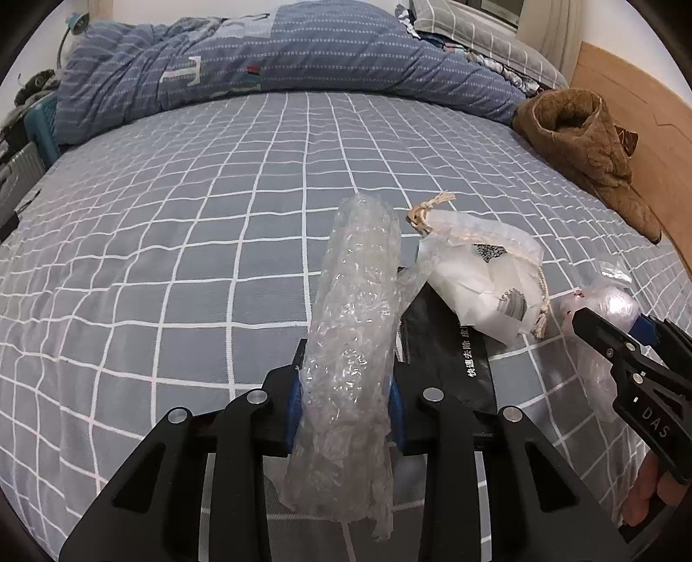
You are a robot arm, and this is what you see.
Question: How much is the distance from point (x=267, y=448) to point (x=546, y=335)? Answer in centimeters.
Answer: 20.6 centimeters

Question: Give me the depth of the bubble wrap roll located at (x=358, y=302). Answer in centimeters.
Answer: 10.2 centimeters

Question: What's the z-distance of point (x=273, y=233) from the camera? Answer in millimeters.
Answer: 204 millimeters

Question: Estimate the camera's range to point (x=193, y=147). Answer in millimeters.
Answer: 323 millimeters

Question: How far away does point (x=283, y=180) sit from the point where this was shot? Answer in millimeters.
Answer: 259 millimeters

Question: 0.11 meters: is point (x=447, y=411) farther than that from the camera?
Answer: no

